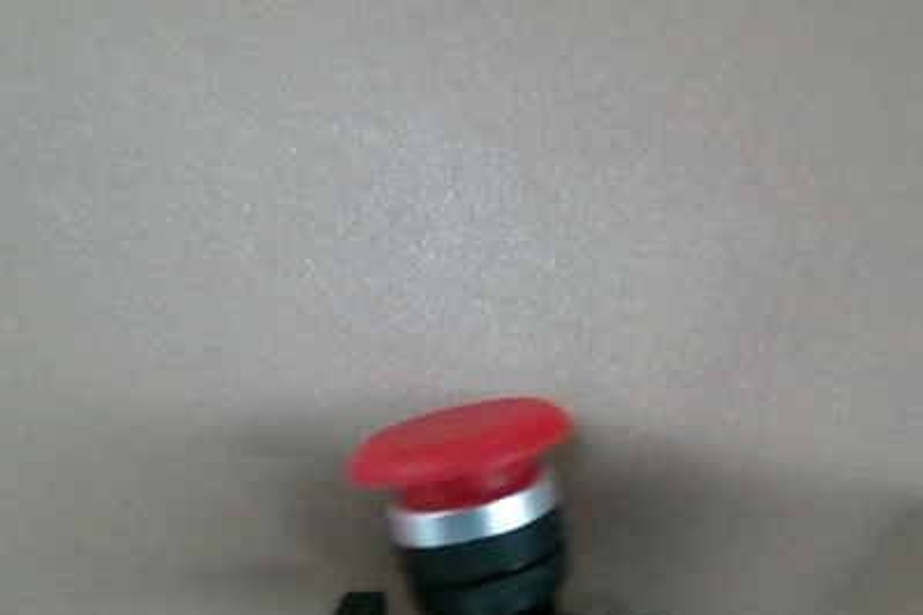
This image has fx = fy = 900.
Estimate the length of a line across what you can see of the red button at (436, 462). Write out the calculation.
Real size ≈ 3.8 cm
Opposite edges: (356, 480), (569, 433)
Size in the image = √((569 − 356)² + (480 − 433)²) = 218 px
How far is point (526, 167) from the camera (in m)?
0.177
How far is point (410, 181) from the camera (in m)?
0.175
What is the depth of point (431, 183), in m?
0.176
